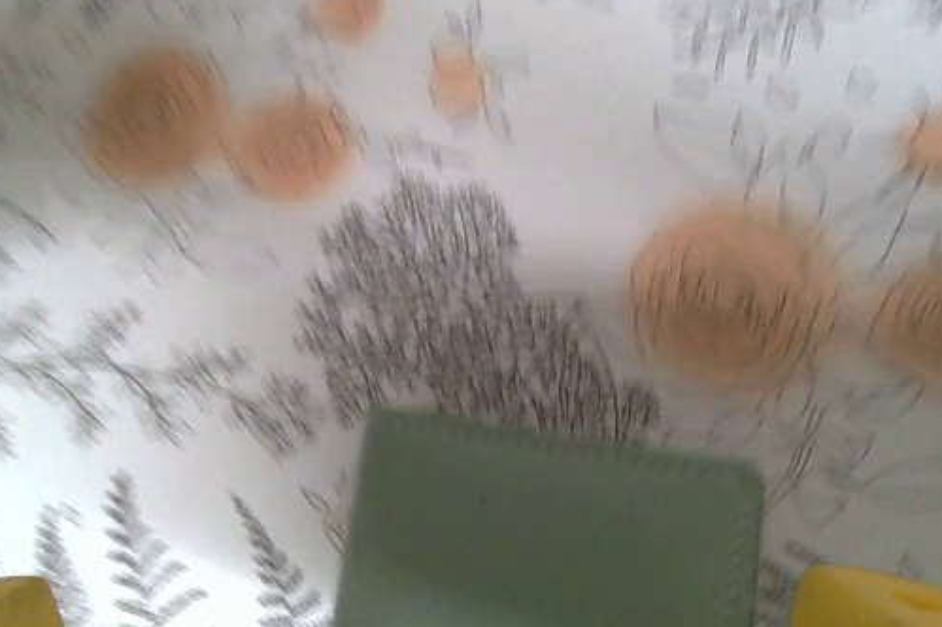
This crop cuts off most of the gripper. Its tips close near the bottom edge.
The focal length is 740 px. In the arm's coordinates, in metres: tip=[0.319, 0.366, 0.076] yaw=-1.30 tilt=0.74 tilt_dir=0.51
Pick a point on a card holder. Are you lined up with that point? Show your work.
Card holder: at (544, 575)
Where the gripper would land, going straight down: (479, 583)
Gap right in the image ~ 0.012 m
Gap up in the image ~ 0.002 m
Image right, in the arm's axes = (cos(yaw), sin(yaw)) = (cos(-1.30), sin(-1.30)) = (0.267, -0.964)
Image up, in the arm's axes = (-sin(yaw), cos(yaw)) = (0.964, 0.267)
Move = gap right * image right + gap up * image up = 0.012 * (0.267, -0.964) + 0.002 * (0.964, 0.267) = (0.005, -0.011) m
New position = tip + move = (0.319, 0.366) + (0.005, -0.011) = (0.324, 0.355) m
Distance to move = sqrt(0.005**2 + (-0.011)**2) = 0.012 m
Lined up (within 0.02 m)? 0.012 < 0.02, so yes
